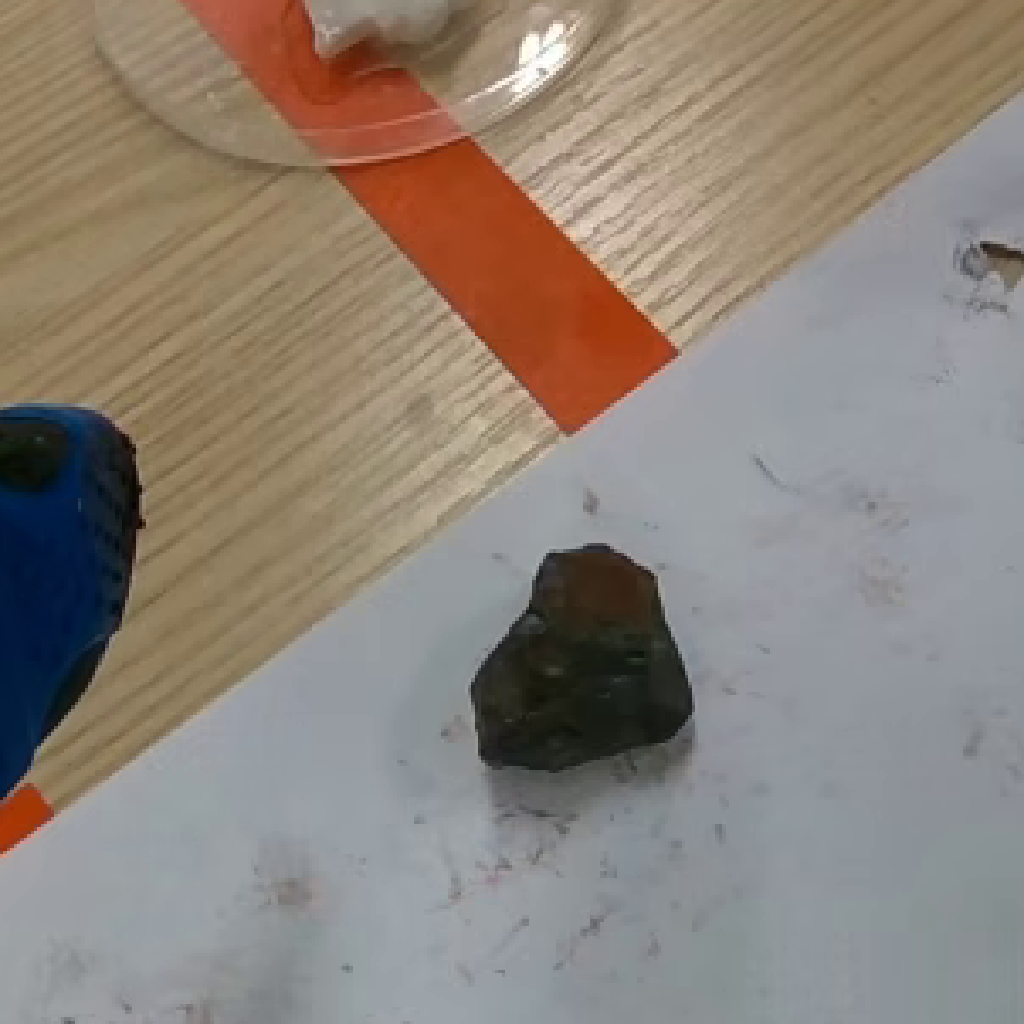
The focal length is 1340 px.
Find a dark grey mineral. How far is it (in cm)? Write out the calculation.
Pixel: (584, 683)
Edges: (472, 685), (668, 631)
Size in the image = sqrt((668 - 472)^2 + (685 - 631)^2) = 203 px
Real size ≈ 2.3 cm
Distance from the camera = focal length * real size / size in the image = 1340 * 2.3 / 203 = 15.2 cm
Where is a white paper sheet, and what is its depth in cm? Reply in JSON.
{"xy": [961, 954], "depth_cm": 14.9}
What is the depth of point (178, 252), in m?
0.198
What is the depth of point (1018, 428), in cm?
17.6
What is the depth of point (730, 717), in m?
0.162
